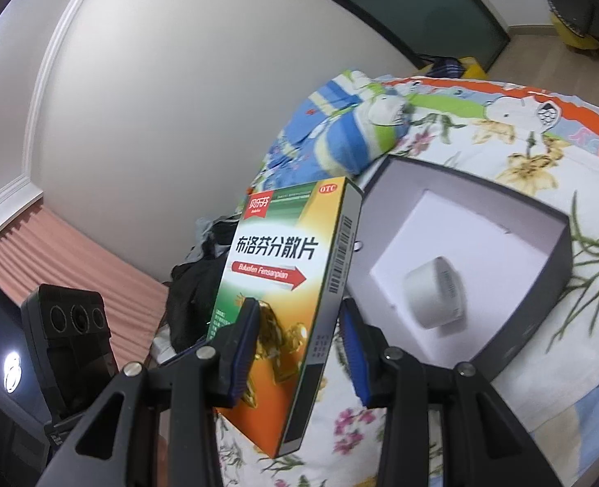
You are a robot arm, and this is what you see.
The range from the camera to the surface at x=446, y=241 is 13 in.
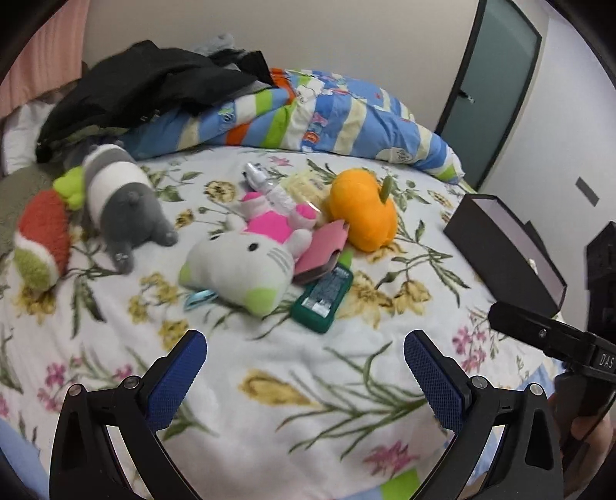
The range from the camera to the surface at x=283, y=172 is 20 in.
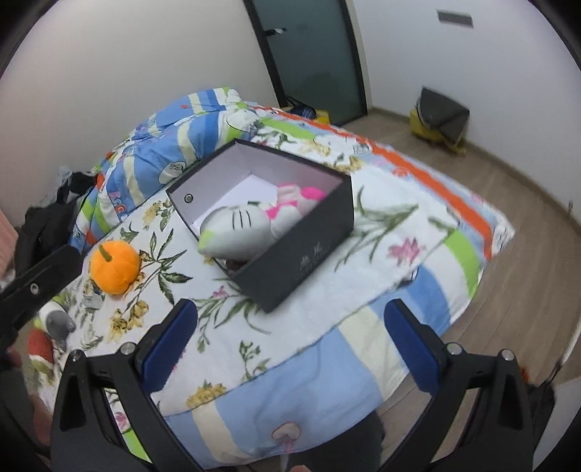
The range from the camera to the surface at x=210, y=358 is 11 in.
